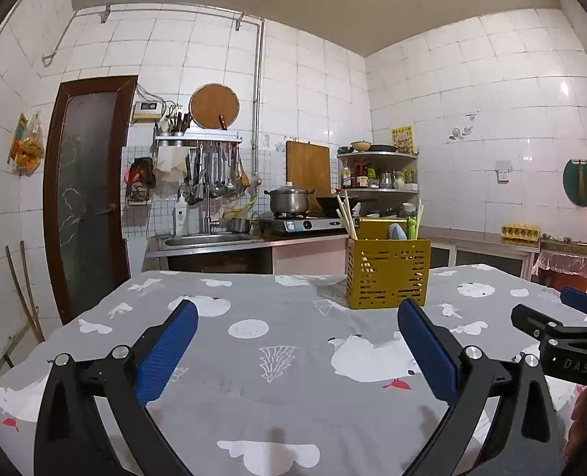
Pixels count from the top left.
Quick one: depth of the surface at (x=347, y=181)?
Its depth is about 211.8 centimeters.
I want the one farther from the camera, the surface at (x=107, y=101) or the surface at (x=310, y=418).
The surface at (x=107, y=101) sits farther back.
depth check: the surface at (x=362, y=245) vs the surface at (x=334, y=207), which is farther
The surface at (x=334, y=207) is further away.
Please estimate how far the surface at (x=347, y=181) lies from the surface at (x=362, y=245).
My estimate is 182.2 centimeters.
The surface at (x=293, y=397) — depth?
Its depth is about 20.9 centimeters.
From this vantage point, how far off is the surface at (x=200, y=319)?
Looks like 36.7 centimeters.
